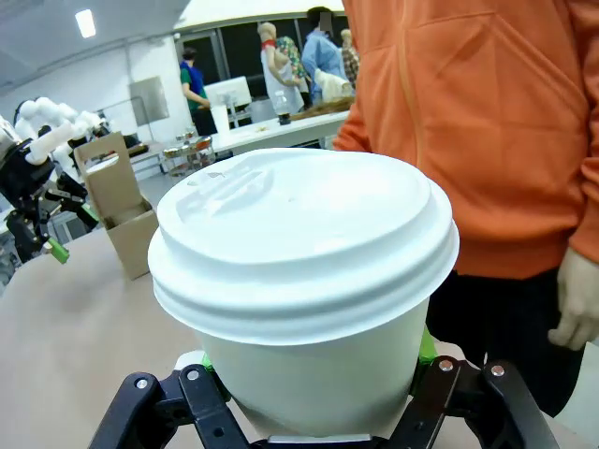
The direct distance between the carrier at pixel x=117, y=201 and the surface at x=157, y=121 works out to 5.92m.
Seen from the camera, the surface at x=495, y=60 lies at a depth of 0.25m.
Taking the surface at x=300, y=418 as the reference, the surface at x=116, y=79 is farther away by 4.95m.
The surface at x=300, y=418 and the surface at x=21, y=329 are 0.56m apart.
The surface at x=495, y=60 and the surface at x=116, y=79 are 6.42m apart.
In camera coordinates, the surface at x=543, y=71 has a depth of 0.23m.
